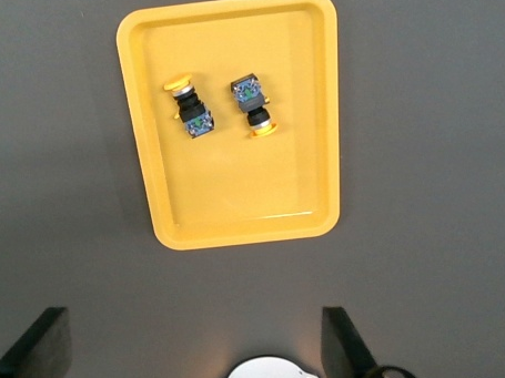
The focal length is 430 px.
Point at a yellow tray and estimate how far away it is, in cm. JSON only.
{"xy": [224, 186], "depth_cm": 62.4}
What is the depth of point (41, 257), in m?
0.671
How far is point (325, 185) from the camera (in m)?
0.606
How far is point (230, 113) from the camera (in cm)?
58.3
